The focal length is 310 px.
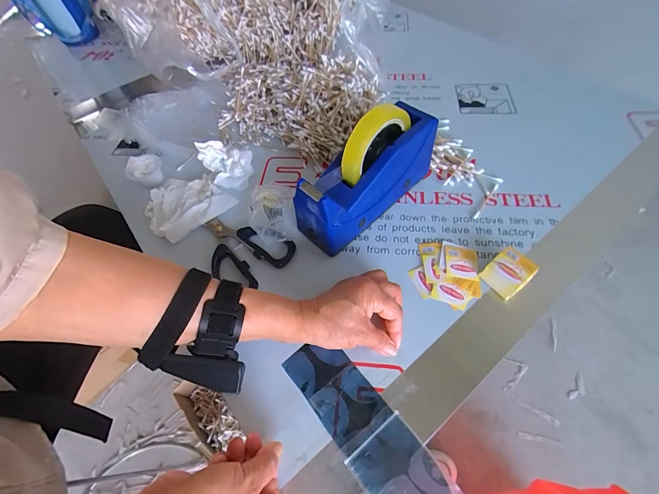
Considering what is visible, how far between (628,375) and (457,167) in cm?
70.4

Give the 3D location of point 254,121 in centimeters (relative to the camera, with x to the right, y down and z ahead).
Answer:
(-13.1, -22.0, 53.8)

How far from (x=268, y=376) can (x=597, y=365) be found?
0.821 metres

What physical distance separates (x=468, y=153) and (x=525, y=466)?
25.35 inches

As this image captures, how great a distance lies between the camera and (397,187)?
1.358 feet

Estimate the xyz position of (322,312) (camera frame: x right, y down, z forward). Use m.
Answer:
(-0.007, 0.062, 0.292)

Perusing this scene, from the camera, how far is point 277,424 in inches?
12.04

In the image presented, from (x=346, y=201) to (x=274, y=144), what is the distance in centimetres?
23.7

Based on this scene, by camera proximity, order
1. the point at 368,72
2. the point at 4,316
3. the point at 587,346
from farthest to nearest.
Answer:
the point at 587,346 > the point at 368,72 > the point at 4,316

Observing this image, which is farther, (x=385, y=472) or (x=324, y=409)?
(x=324, y=409)

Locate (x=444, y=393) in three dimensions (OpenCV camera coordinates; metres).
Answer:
(0.115, 0.147, 0.308)

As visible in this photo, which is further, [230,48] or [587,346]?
[587,346]

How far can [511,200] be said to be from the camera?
0.432 metres

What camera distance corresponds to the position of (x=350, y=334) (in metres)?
0.293

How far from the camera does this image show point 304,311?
292 millimetres

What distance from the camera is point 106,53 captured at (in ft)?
2.461

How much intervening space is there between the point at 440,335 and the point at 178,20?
28.36 inches

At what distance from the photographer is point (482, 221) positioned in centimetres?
41.3

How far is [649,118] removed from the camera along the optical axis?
0.491m

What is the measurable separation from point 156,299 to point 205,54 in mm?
602

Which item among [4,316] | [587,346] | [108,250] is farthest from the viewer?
[587,346]

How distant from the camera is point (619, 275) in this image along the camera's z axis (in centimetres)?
83.2

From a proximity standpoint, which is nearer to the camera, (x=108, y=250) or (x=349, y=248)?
(x=108, y=250)
